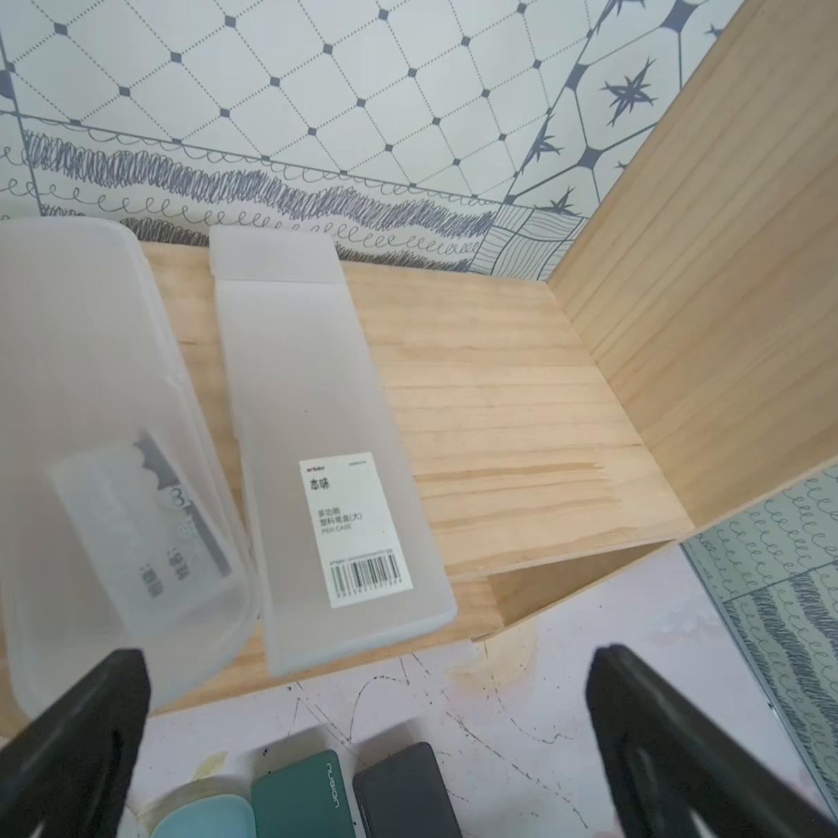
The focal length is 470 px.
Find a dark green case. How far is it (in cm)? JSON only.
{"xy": [300, 801], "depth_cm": 35.7}
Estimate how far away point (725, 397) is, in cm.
25.7
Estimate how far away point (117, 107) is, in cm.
33.9
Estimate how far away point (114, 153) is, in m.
0.363
